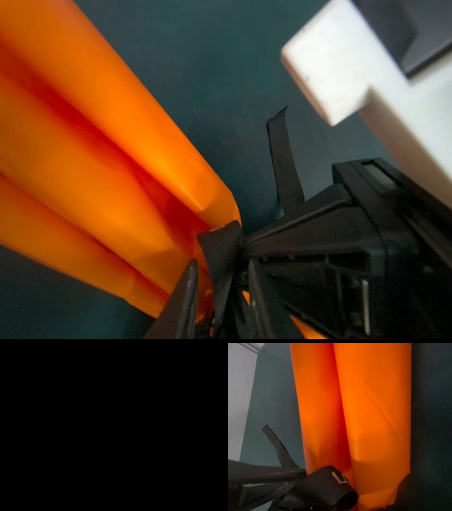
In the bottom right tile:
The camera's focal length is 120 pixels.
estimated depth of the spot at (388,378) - 9.0 cm
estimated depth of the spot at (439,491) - 10.2 cm
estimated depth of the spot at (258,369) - 56.8 cm
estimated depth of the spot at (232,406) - 53.0 cm
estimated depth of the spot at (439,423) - 11.1 cm
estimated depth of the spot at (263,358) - 54.3 cm
